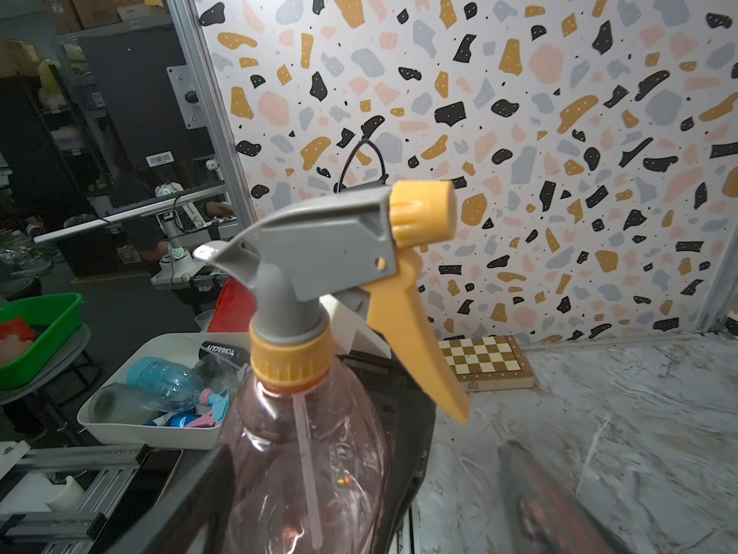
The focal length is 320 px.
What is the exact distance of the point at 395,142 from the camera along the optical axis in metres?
0.64

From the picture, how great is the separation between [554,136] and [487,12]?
0.780ft

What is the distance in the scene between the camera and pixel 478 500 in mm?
502

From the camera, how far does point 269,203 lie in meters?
0.69

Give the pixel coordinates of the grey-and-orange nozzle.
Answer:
(326, 257)

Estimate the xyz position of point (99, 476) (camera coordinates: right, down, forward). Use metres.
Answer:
(-0.510, 0.352, 0.613)

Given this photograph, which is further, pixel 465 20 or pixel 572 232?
pixel 572 232

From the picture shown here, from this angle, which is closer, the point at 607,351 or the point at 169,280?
the point at 607,351

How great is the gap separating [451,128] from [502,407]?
1.672 ft

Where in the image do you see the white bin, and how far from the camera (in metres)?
(150, 436), 0.615 metres

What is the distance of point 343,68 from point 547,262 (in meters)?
0.57

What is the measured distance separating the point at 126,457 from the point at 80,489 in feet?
0.28

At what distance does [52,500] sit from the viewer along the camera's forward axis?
571mm

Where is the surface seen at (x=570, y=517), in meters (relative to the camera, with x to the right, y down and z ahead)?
(0.041, 0.046, 0.067)

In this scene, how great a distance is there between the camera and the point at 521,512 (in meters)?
0.08

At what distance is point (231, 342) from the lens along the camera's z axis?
2.626 ft

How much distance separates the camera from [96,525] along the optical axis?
0.53m

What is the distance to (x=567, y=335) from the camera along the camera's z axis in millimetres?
814

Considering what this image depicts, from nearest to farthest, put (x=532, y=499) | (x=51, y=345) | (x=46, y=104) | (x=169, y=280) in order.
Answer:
(x=532, y=499), (x=51, y=345), (x=169, y=280), (x=46, y=104)
